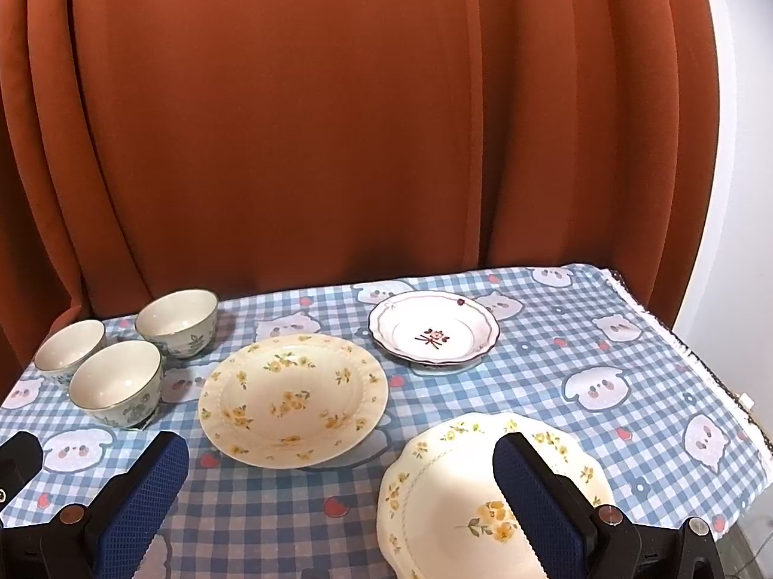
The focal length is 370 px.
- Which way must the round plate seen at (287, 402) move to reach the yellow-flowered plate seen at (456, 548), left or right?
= right
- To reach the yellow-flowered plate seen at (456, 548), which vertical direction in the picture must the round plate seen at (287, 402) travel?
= down
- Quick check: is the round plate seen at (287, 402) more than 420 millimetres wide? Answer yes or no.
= no
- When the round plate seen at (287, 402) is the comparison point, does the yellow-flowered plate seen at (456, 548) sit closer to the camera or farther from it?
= closer
